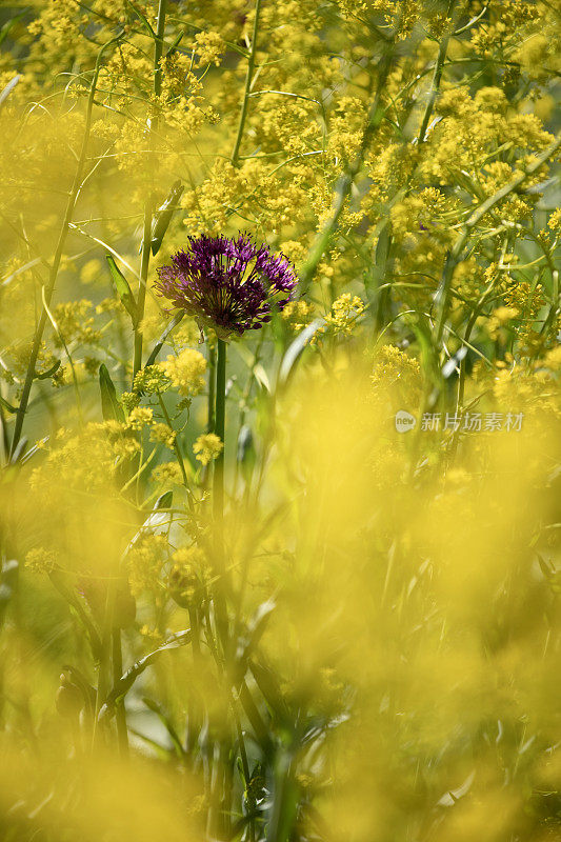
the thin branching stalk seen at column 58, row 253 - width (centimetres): 0.4
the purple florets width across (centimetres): 6.6
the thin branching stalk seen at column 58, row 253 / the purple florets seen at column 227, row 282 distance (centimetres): 9.2
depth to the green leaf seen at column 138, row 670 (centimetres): 44.8
